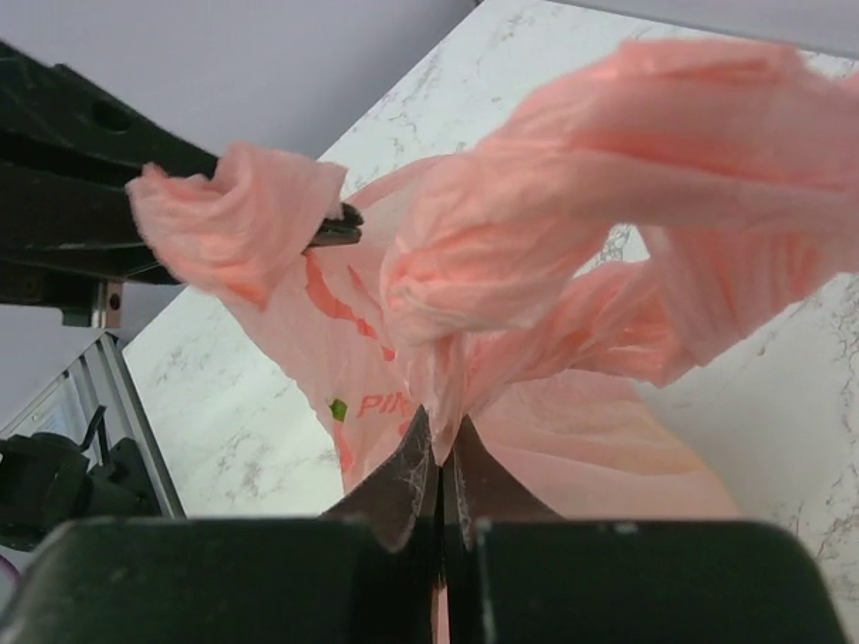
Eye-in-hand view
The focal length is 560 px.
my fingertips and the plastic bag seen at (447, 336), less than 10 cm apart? Yes
